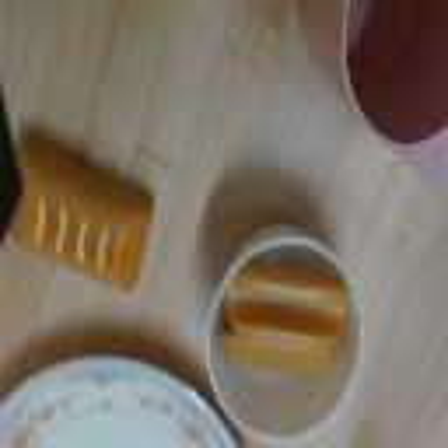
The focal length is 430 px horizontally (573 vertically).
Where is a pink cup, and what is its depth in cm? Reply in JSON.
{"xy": [400, 103], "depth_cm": 23.6}
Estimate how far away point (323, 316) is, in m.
0.281
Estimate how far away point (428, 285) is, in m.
0.307
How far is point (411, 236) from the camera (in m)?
0.297
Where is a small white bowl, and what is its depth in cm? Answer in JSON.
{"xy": [271, 407], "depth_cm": 29.3}
